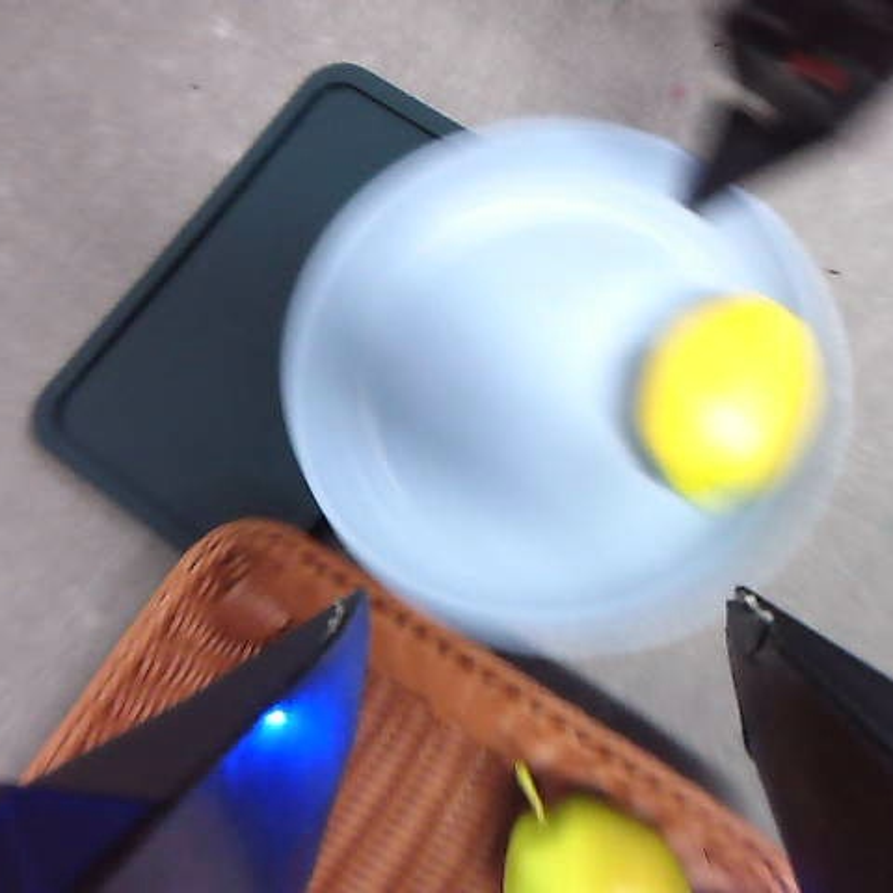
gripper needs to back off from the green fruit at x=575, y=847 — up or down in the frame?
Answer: up
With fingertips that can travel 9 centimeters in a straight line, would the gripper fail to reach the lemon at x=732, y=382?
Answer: yes
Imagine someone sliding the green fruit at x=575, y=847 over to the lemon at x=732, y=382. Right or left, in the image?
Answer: right
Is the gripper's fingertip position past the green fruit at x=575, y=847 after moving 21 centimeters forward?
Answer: yes
